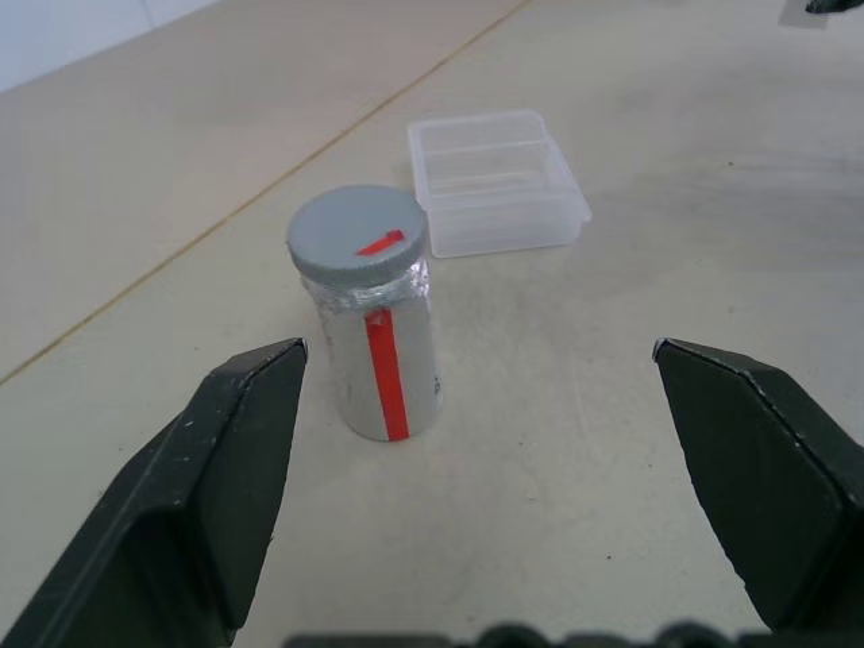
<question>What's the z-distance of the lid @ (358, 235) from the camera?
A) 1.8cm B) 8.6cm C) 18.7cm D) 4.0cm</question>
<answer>C</answer>
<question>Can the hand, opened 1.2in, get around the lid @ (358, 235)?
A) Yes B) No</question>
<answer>B</answer>
